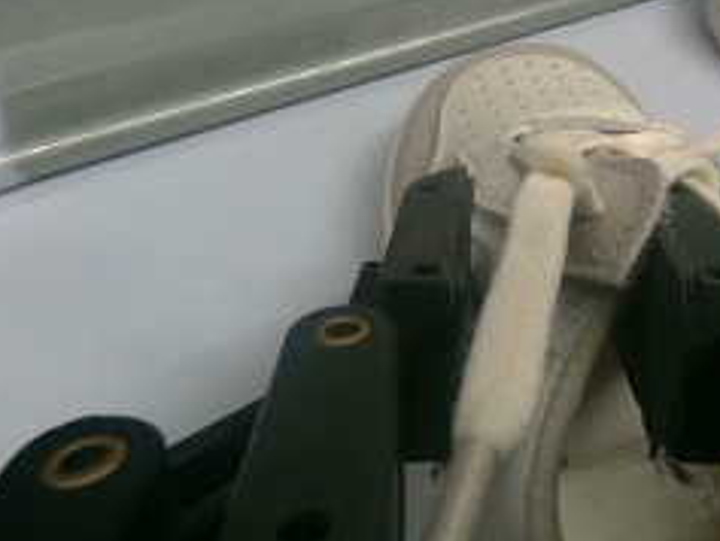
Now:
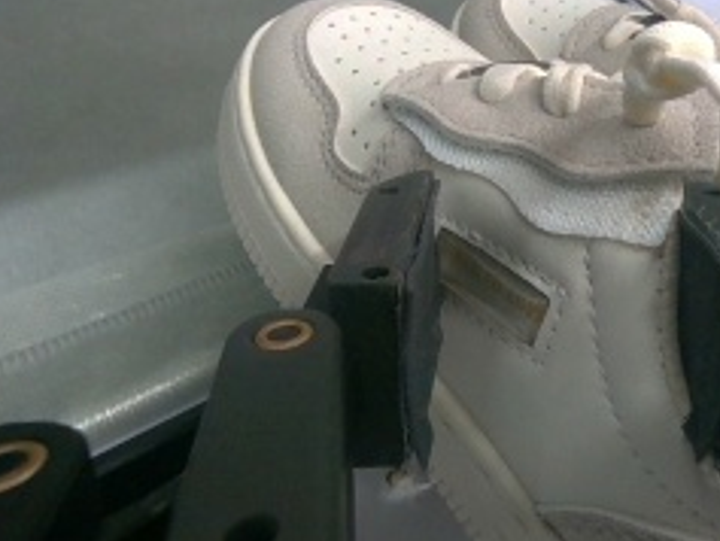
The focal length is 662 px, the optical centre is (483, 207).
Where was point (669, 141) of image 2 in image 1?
moved
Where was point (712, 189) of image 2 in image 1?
moved
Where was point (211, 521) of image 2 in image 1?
on the gripper
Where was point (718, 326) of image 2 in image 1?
on the gripper
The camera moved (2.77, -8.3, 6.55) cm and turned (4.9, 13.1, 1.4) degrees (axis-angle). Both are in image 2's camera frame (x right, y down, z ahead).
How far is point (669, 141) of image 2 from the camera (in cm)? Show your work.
Same point in image 1: it moved, so can't triangulate
Depth by eye ≈ 9.9 cm
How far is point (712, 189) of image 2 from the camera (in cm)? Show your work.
Same point in image 1: it moved, so can't triangulate
Depth by eye ≈ 9.5 cm
